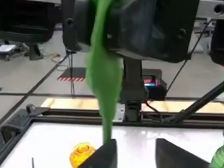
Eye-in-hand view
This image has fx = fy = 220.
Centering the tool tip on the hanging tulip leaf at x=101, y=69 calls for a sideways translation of 0.6 inches to the left.
